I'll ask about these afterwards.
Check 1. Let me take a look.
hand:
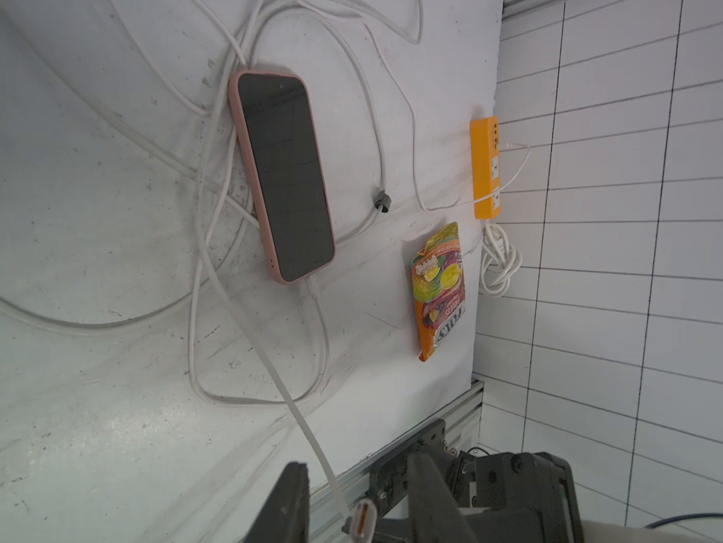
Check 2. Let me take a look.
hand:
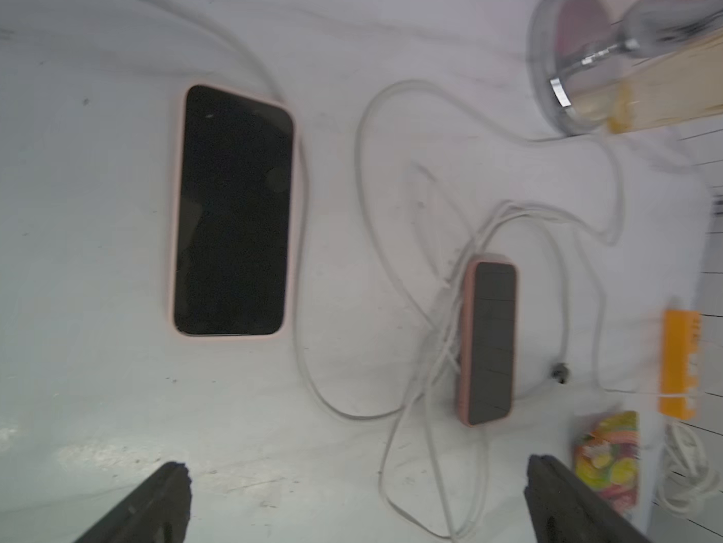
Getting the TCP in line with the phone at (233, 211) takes 0.070 metres left and 0.022 metres up.
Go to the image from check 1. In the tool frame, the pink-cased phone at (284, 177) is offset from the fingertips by 0.045 metres left, 0.030 metres up and 0.214 metres forward.
